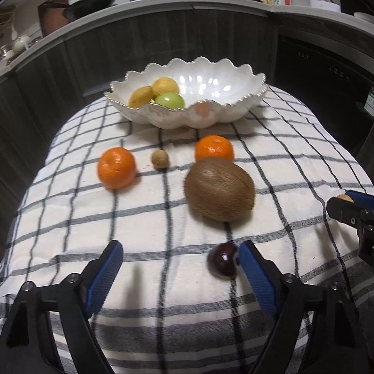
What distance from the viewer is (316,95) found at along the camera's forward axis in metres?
0.480

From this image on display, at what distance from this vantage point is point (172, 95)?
241mm

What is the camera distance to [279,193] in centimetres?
18.0

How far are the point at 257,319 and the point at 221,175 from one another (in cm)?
12.2

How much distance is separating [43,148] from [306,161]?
1.253 m

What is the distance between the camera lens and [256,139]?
0.803ft

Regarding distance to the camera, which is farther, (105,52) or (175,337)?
(105,52)

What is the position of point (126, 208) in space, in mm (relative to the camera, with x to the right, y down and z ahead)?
(-65, 23, 180)

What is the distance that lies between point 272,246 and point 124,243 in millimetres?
137

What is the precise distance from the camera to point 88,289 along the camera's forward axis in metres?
0.057

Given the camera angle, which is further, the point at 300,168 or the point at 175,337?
the point at 300,168

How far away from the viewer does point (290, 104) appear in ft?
1.072

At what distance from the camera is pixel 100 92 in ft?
2.378

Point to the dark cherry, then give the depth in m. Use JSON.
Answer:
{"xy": [222, 264], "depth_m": 0.118}

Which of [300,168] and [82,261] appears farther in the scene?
[300,168]

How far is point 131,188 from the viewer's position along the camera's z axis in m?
0.197

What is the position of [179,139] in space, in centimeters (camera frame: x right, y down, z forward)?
(-1.0, -6.9, 25.0)

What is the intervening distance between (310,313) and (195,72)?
1.565ft
